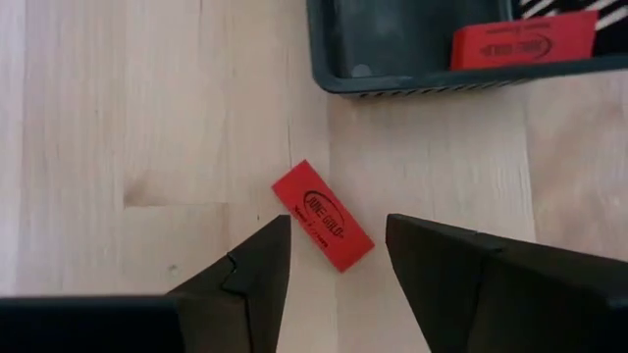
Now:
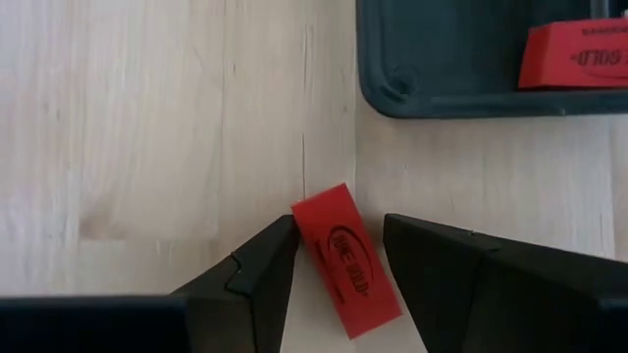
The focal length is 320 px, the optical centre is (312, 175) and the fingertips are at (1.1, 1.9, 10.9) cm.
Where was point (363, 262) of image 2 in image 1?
[334, 213]
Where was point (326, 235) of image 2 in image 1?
[302, 200]
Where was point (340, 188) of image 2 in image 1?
[303, 164]
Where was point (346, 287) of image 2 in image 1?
[326, 234]
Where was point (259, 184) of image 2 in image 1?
[257, 160]
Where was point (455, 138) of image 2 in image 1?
[404, 117]
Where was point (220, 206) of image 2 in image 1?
[228, 180]
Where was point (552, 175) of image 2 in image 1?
[481, 143]
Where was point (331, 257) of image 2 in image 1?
[309, 215]
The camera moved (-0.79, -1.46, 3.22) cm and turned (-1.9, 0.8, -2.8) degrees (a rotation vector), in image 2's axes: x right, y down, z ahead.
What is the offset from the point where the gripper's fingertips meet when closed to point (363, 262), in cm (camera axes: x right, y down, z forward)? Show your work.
Same point in image 1: (334, 213)
Lens distortion: small
With the camera's turn undone = (334, 213) rotated by (1.9, -0.8, 2.8) degrees = (328, 203)
Disparity in y = 203 - 262 = -59 px
Pixels from centre = 203 - 175 = 28 px
Depth = (focal length × move down - pixels from centre × move ahead) / disparity = (320 × (-1.46) - 28 × 3.22) / (-59) = (-467.2 - 90.16) / (-59) = -557.36 / (-59) = 9.4 cm
Right of the camera = (x - centre x) × depth / focal length = (363 - 312) × 9.4 / 320 = 1.5 cm
Down from the camera = (y - centre y) × depth / focal length = (262 - 175) × 9.4 / 320 = 2.6 cm
From the fingertips = (right, down, depth) - fingertips = (1.5, 2.6, 9.4) - (1.1, 1.9, 10.9) = (0.4, 0.7, -1.5) cm
Is that point where the fingertips would close? yes
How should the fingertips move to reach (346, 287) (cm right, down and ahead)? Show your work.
Same point in image 1: (326, 234)
Lens distortion: small
With the camera's turn undone = (326, 234) rotated by (1.9, -0.8, 2.8) degrees = (319, 224)
Disparity in y = 224 - 287 = -63 px
Pixels from centre = 224 - 175 = 49 px
Depth = (focal length × move down - pixels from centre × move ahead) / disparity = (320 × (-1.46) - 49 × 3.22) / (-63) = (-467.2 - 157.78) / (-63) = -624.98 / (-63) = 9.9 cm
Right of the camera = (x - centre x) × depth / focal length = (346 - 312) × 9.9 / 320 = 1.1 cm
Down from the camera = (y - centre y) × depth / focal length = (287 - 175) × 9.9 / 320 = 3.5 cm
From the fingertips = (right, down, depth) - fingertips = (1.1, 3.5, 9.9) - (1.1, 1.9, 10.9) = (0.0, 1.6, -1.0) cm
Is that point where the fingertips would close? maybe
